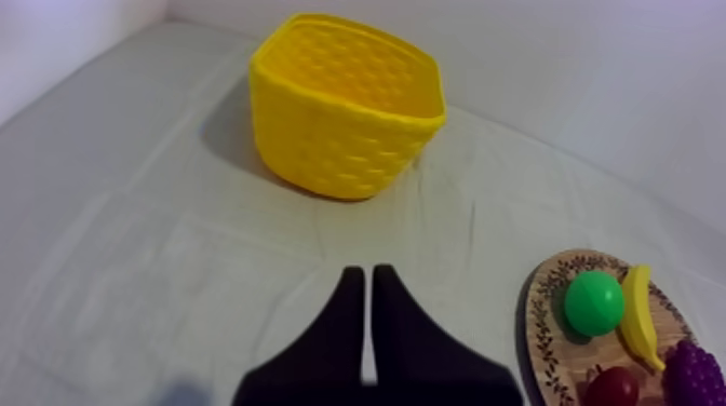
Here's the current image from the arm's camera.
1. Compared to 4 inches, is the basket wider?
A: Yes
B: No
A
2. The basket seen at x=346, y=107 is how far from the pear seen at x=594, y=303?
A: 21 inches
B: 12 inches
B
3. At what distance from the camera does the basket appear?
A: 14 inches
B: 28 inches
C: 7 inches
A
